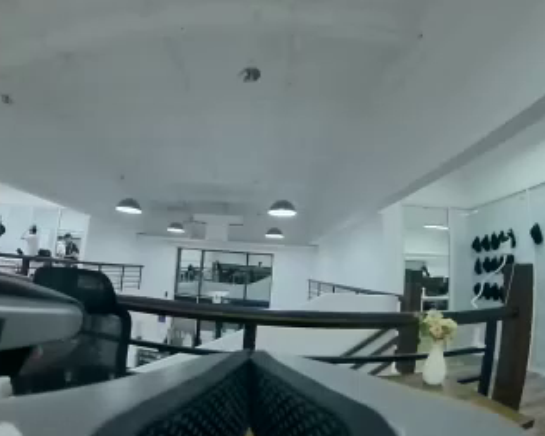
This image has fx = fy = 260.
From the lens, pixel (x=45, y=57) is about 2.3 m away.
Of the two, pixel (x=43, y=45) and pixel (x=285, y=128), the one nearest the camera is pixel (x=43, y=45).
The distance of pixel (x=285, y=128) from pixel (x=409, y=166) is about 2.0 m.
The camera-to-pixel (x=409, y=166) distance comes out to 2.5 m.
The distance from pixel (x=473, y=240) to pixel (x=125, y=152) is 6.2 m.
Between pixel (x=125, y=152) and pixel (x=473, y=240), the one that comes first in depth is pixel (x=473, y=240).
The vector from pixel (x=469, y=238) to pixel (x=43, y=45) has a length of 6.6 m.
